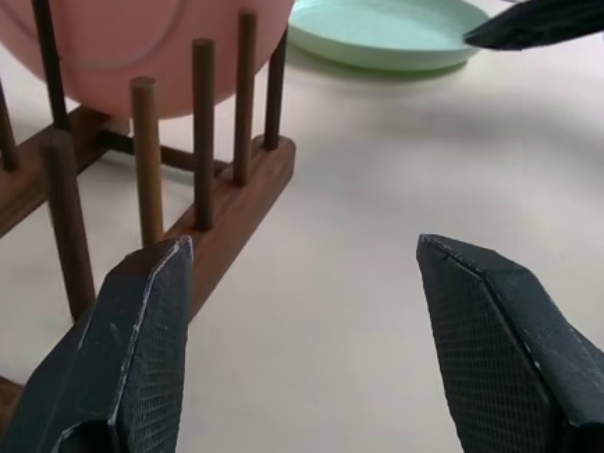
Q: Along the viewing direction, how far away is the spot at (359, 28) in inches? Answer in a sentence.
A: I'd estimate 18.9 inches.
Q: distance from camera to the spot at (221, 9) in inches? Tell me briefly.
A: Around 8.1 inches.
Q: I'm checking: the spot at (479, 434) further than 1 inch from the camera? (yes/no)
A: Yes.
Q: nearer the camera? the spot at (350, 198) or the spot at (439, 275)
Tell me briefly.
A: The spot at (439, 275), it seems.
Q: Under 1.7 inches from the camera, the spot at (153, 269)? (yes/no)
A: No.
Q: the spot at (496, 177) further than 6.9 inches from cam
(yes/no)
A: Yes.
